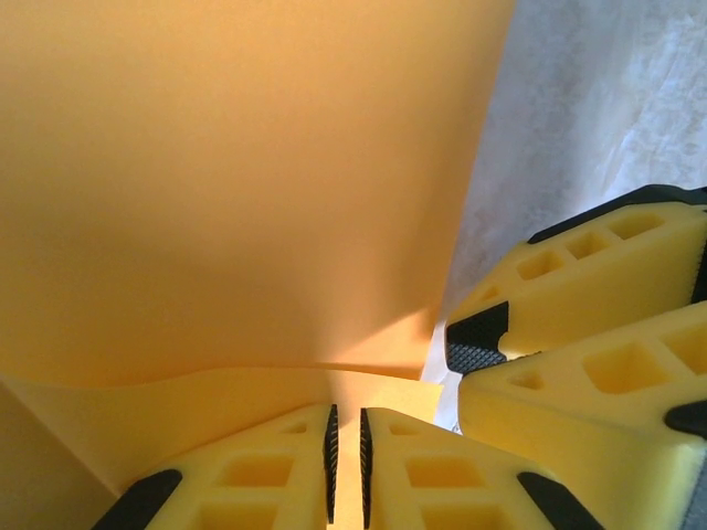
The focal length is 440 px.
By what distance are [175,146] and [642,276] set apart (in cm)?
10.0

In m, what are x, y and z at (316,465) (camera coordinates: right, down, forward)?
(-0.005, 0.030, 0.066)

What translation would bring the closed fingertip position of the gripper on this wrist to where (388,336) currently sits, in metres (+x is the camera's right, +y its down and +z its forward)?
(0.009, -0.018, 0.010)

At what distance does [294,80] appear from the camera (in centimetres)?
7.2

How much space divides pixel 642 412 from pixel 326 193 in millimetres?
62

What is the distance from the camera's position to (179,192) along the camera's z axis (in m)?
0.06

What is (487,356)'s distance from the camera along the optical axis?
107 millimetres

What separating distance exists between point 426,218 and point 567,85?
80mm

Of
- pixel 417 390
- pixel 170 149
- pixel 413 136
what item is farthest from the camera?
pixel 417 390

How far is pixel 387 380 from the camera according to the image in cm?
10.6

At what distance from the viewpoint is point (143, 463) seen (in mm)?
66

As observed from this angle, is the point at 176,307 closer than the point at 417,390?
Yes

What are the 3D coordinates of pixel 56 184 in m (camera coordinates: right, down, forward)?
(-0.035, -0.010, 0.052)

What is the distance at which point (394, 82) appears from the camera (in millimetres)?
88

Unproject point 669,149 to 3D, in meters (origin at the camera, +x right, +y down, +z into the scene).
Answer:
(0.192, -0.071, 0.255)

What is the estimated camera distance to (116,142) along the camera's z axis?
56 millimetres

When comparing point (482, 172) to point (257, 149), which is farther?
point (482, 172)

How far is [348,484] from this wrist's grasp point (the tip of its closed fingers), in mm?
21

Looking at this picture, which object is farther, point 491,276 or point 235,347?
point 491,276

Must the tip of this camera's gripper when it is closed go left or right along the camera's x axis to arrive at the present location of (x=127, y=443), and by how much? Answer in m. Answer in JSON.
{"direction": "left", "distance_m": 0.033}

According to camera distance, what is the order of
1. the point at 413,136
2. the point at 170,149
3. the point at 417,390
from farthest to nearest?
1. the point at 417,390
2. the point at 413,136
3. the point at 170,149

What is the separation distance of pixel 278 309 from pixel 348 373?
0.084ft

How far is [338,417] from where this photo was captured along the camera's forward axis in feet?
0.32

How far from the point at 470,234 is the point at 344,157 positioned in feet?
0.18

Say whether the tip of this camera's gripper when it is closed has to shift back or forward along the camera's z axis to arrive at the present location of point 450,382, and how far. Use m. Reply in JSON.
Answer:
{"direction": "forward", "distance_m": 0.041}

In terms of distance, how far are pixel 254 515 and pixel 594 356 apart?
2.43 inches

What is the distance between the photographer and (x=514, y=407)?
76 millimetres
